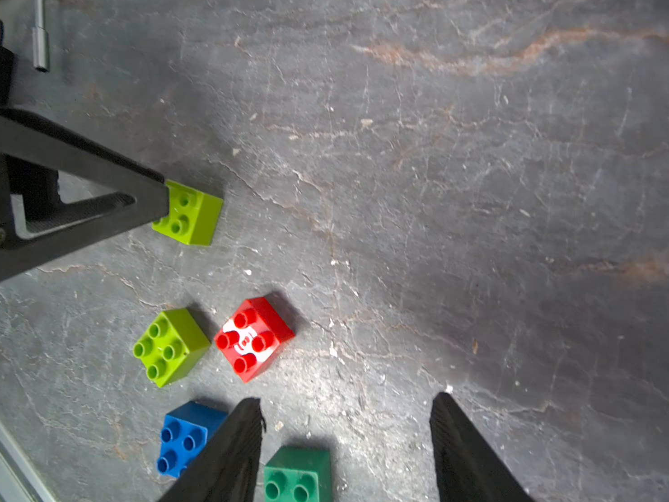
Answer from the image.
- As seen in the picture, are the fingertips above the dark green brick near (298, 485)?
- Yes.
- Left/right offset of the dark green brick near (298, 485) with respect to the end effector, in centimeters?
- Left: 2.4 centimeters.
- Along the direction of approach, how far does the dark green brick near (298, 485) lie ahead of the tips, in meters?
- 0.027 meters.
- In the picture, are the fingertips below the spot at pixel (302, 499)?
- No.
